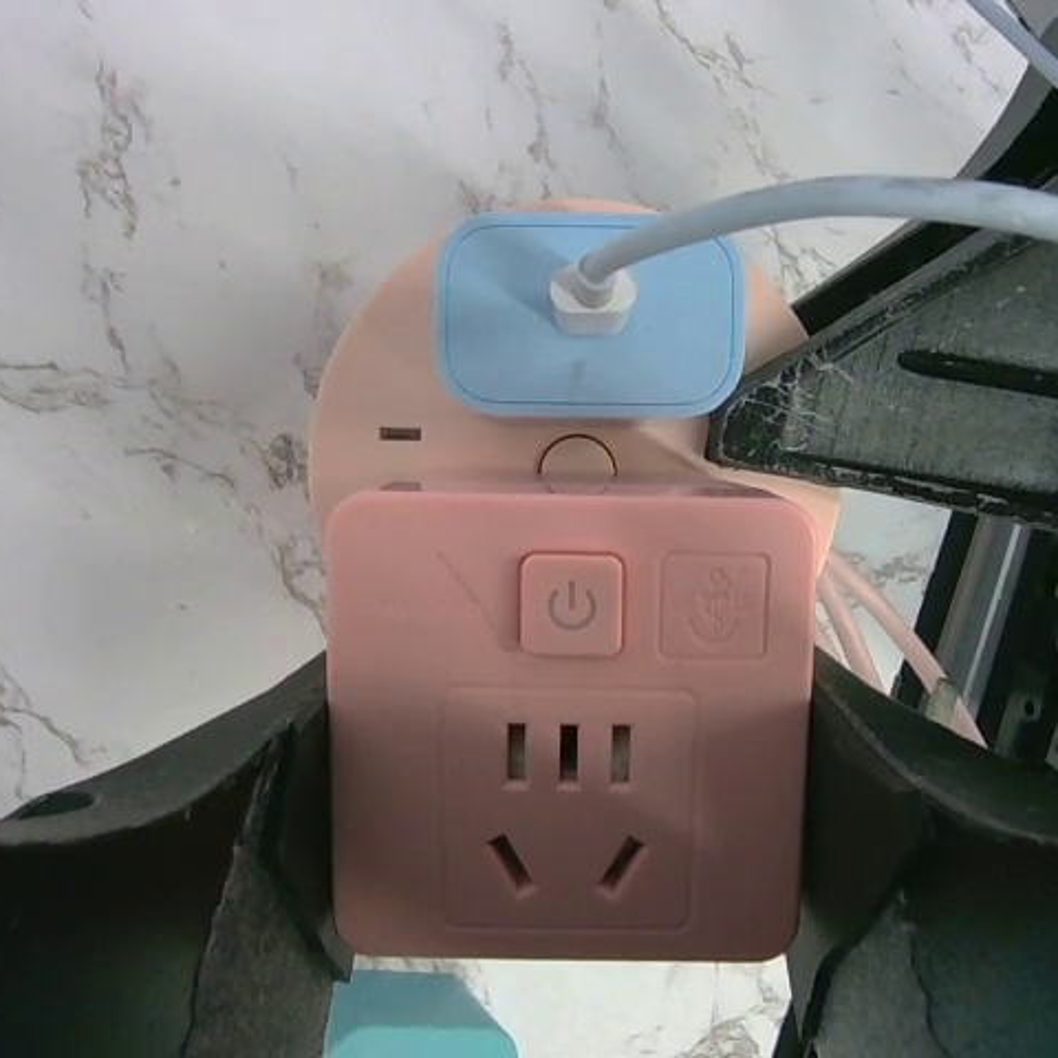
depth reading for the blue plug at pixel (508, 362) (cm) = 11.8
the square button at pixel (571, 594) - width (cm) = 1.2
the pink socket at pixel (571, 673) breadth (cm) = 5.7
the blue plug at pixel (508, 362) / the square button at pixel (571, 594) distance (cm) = 3.6
